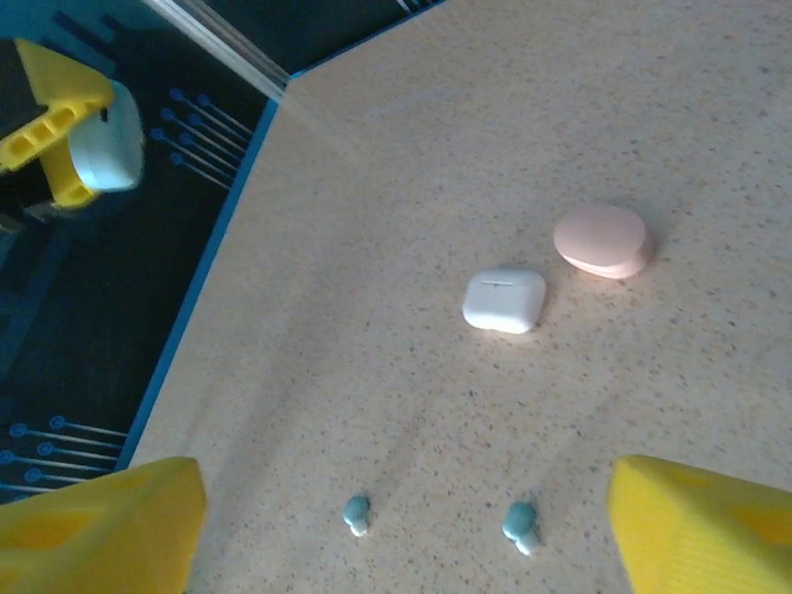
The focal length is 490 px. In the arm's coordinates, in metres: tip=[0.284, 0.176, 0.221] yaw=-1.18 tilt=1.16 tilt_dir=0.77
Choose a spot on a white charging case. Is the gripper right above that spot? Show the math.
White charging case: at (105, 142)
Going straight down, the gripper lands at: (690, 552)
Gap right in the picture ≈ -0.157 m
Gap up in the picture ≈ 0.180 m
Picture right, in the arm's axes = (cos(yaw), sin(yaw)) = (cos(-1.18), sin(-1.18)) = (0.381, -0.925)
Picture up, in the arm's axes = (-sin(yaw), cos(yaw)) = (0.925, 0.381)
Move = gap right × picture right + gap up × picture up = -0.157 × (0.381, -0.925) + 0.180 × (0.925, 0.381) = (0.107, 0.214) m
Goal = tip + move = (0.284, 0.176) + (0.107, 0.214) = (0.391, 0.390) m
Distance to move = √(0.107² + 0.214²) = 0.239 m
Lined up (within 0.02 m)? 0.239 ≥ 0.02, so no
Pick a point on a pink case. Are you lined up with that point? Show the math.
Pink case: at (603, 240)
Going straight down, the gripper lands at: (690, 552)
Gap right in the picture ≈ 0.008 m (measured parallel to the ground, though from here the point appears left of the landing spot)
Gap up in the picture ≈ 0.166 m
Picture right, in the arm's axes = (cos(yaw), sin(yaw)) = (cos(-1.18), sin(-1.18)) = (0.381, -0.925)
Picture up, in the arm's axes = (-sin(yaw), cos(yaw)) = (0.925, 0.381)
Move = gap right × picture right + gap up × picture up = 0.008 × (0.381, -0.925) + 0.166 × (0.925, 0.381) = (0.157, 0.056) m
Goal = tip + move = (0.284, 0.176) + (0.157, 0.056) = (0.441, 0.232) m
Distance to move = √(0.157² + 0.056²) = 0.167 m
Lined up (within 0.02 m)? 0.167 ≥ 0.02, so no
